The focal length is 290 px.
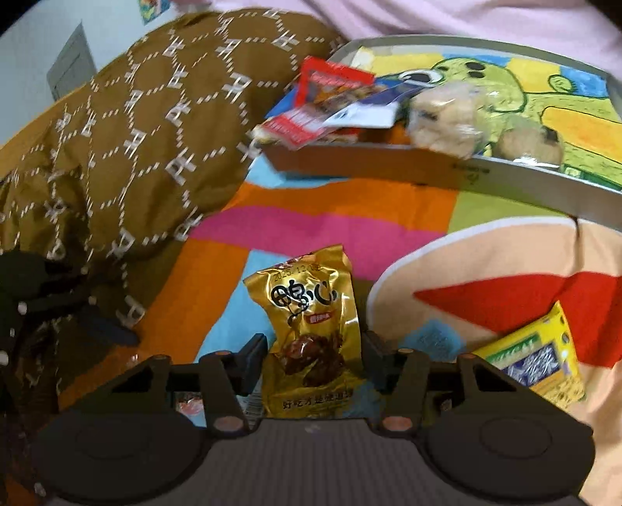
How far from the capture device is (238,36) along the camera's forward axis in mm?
255

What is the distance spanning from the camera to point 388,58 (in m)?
0.291

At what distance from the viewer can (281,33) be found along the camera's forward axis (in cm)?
26.3

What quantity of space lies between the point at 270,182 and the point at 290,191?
0.031 m

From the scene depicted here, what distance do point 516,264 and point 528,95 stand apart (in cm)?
21.0

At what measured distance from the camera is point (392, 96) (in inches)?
6.90

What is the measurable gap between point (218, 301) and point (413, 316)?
0.132 metres

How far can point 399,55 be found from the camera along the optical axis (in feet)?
0.938

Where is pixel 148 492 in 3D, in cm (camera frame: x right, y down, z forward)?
(-2.7, 3.6, 3.0)

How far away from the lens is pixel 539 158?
0.421ft

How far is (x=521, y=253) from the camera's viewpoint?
0.135 meters

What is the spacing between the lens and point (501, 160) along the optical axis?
0.413ft

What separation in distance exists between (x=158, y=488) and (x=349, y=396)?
4.24 inches

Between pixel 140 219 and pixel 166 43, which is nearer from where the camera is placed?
pixel 140 219

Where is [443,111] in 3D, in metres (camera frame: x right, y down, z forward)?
(0.065, -0.079, 0.116)

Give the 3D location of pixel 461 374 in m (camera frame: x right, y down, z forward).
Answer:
(0.046, 0.032, 0.076)

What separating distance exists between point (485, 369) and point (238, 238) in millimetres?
186

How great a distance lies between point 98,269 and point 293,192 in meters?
0.192

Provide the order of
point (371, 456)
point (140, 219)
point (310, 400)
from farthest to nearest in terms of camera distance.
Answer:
point (140, 219), point (310, 400), point (371, 456)

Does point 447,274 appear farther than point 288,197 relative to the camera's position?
No

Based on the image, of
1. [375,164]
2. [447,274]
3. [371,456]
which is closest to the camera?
[371,456]

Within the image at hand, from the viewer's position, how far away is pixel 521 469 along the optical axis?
0.103ft

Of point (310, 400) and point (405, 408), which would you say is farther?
point (310, 400)
